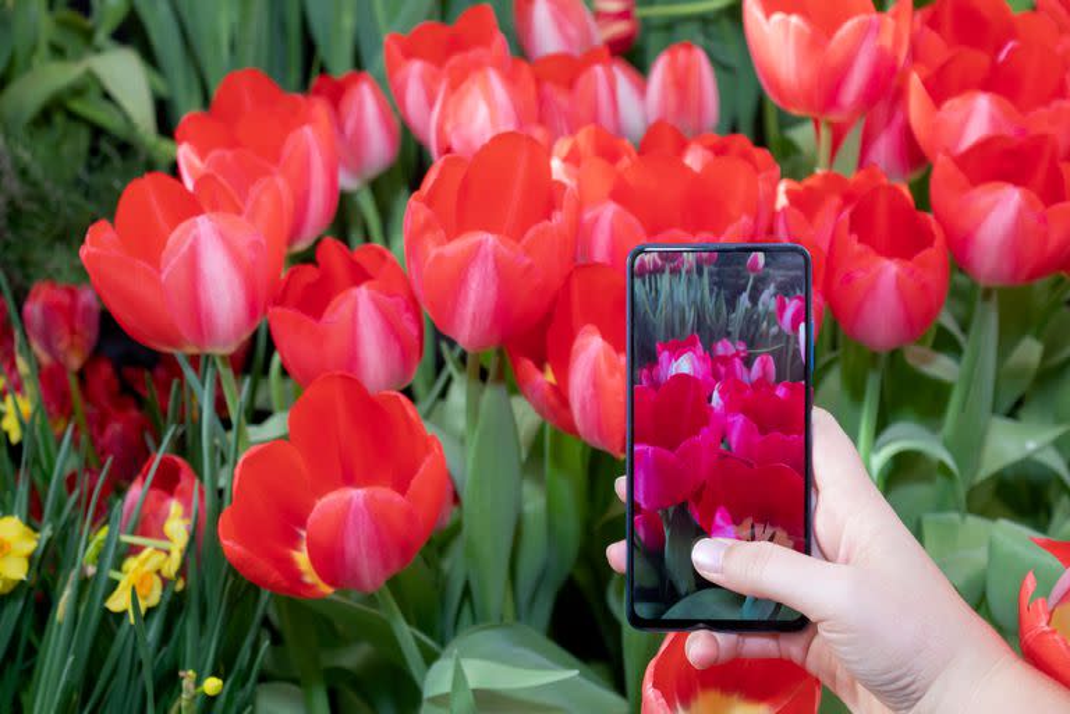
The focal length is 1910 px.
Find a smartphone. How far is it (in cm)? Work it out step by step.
Location: (715, 423)
Edge pixels: (701, 626), (726, 244)
Size in pixels = √((726 - 701)² + (626 - 244)²) = 383 px
Real size ≈ 15.4 cm
Distance = focal length × real size / size in pixels = 1910 × 15.4 / 383 = 76.8 cm
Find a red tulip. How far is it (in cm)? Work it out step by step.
Location: (336, 494)
Edge pixels: (244, 575), (420, 421)
Size in pixels = √((420 - 244)² + (575 - 421)²) = 234 px
Real size ≈ 9.3 cm
Distance = focal length × real size / size in pixels = 1910 × 9.3 / 234 = 75.9 cm
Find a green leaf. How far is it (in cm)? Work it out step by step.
Location: (492, 502)
Edge pixels: (486, 619), (498, 382)
Size in pixels = √((498 - 486)² + (619 - 382)²) = 237 px
Real size ≈ 10.6 cm
Distance = focal length × real size / size in pixels = 1910 × 10.6 / 237 = 85.4 cm
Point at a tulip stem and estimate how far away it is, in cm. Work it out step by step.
Location: (871, 409)
Edge pixels: (867, 470), (879, 353)
Size in pixels = √((879 - 867)² + (470 - 353)²) = 118 px
Real size ≈ 5.6 cm
Distance = focal length × real size / size in pixels = 1910 × 5.6 / 118 = 90.6 cm
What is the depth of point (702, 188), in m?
0.81
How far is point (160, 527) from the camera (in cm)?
86.8
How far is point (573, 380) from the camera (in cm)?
78.8
